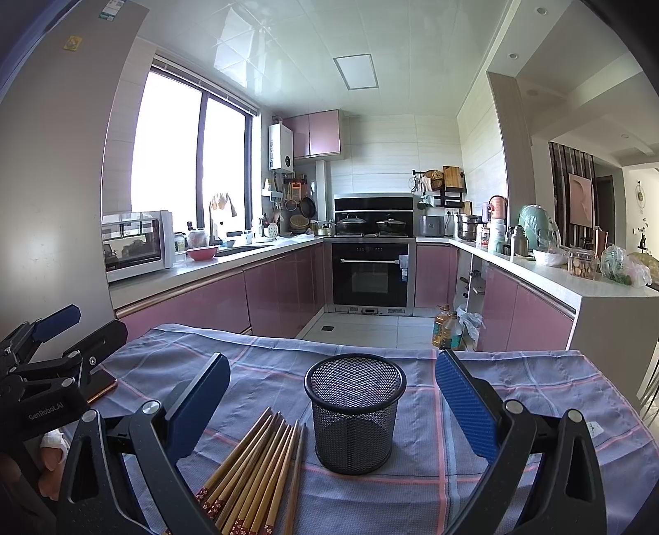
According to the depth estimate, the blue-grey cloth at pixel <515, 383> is 0.28 m from the camera.
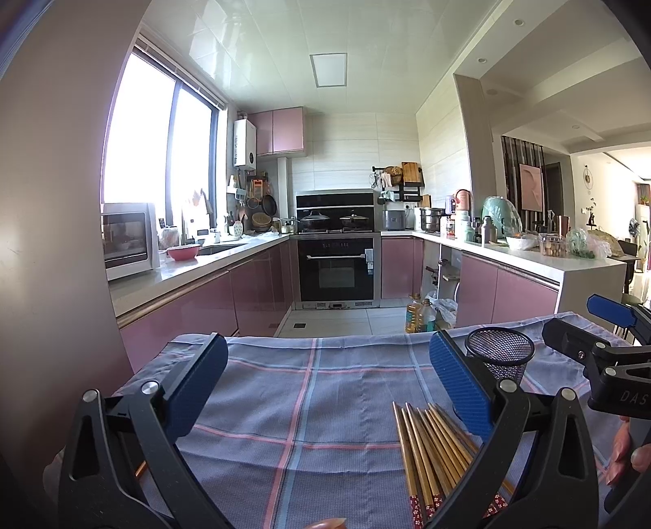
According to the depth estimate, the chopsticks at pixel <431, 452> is 0.18 m from the camera.
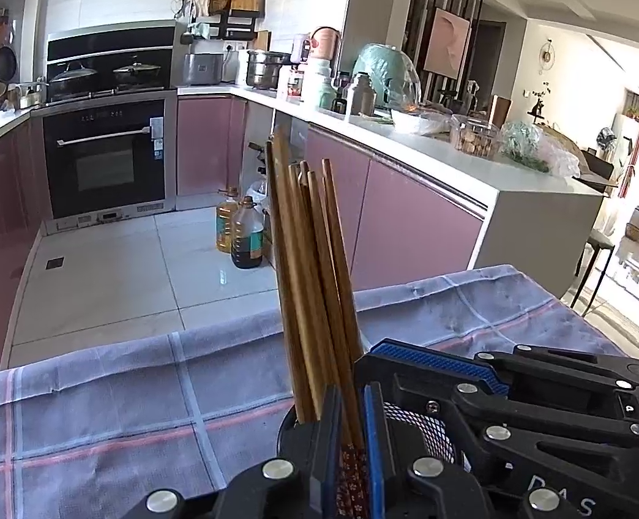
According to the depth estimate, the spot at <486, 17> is 3.33 m from the camera.
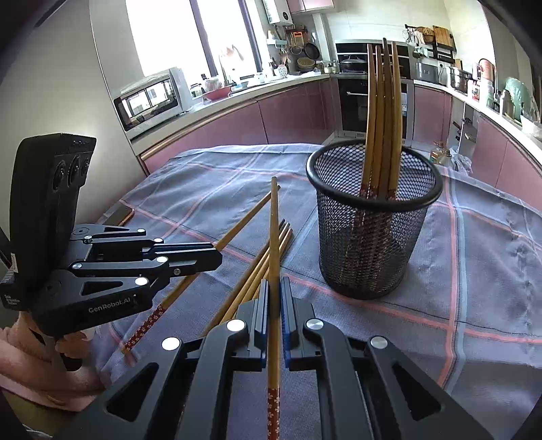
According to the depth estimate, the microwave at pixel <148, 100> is 0.64 m from the camera.
